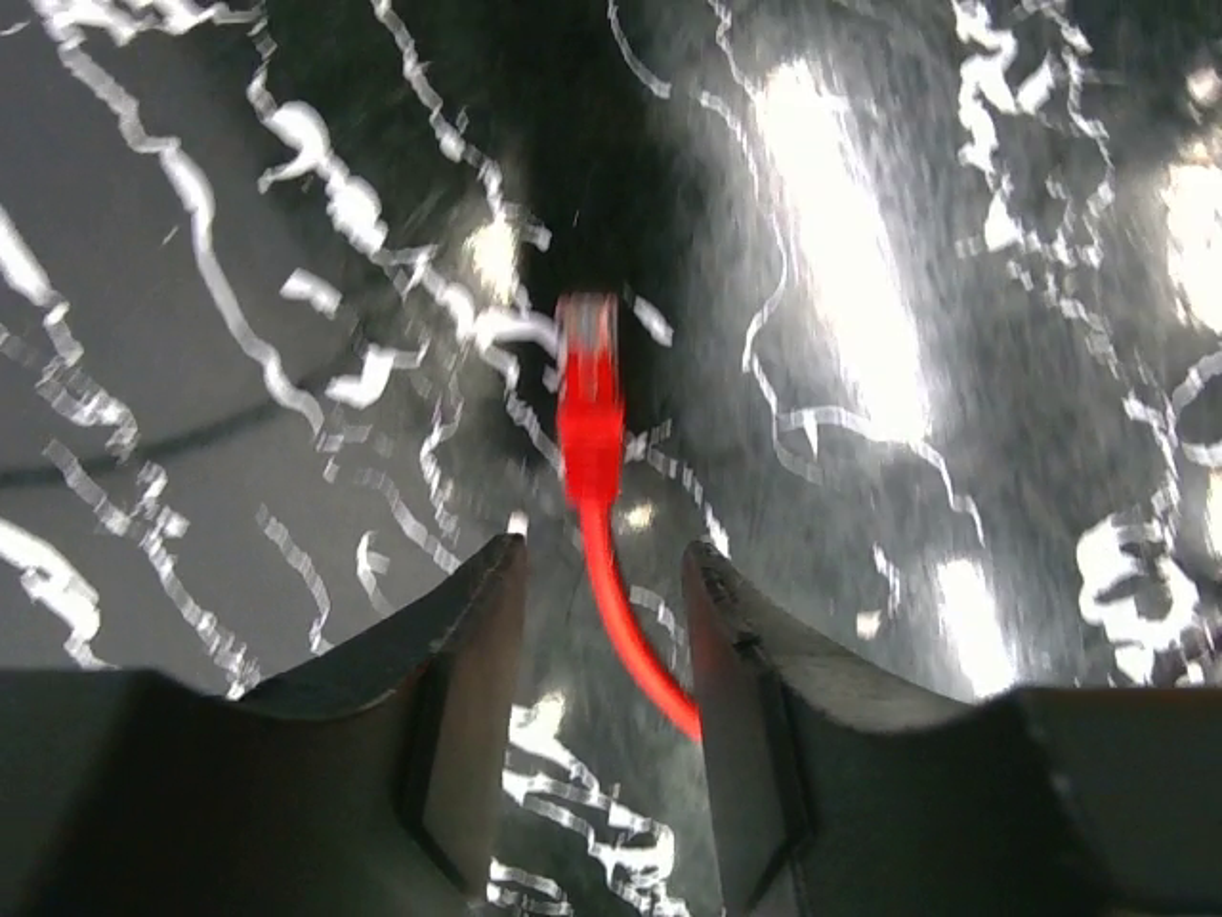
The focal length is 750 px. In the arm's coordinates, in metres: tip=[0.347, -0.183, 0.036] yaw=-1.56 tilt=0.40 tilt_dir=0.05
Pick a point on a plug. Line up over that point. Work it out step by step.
Plug: at (589, 371)
Going straight down, the gripper lands at: (606, 518)
Error right in the image ~ -0.004 m
Error up in the image ~ 0.034 m
Image right, in the arm's axes = (cos(yaw), sin(yaw)) = (cos(-1.56), sin(-1.56)) = (0.011, -1.000)
Image up, in the arm's axes = (-sin(yaw), cos(yaw)) = (1.000, 0.011)
Move = error right * image right + error up * image up = -0.004 * (0.011, -1.000) + 0.034 * (1.000, 0.011) = (0.034, 0.004) m
Target = tip + move = (0.347, -0.183) + (0.034, 0.004) = (0.381, -0.179) m
Length of the move = sqrt(0.034**2 + 0.004**2) = 0.034 m
Lined up before the move (within 0.02 m)? 0.034 >= 0.02, so no
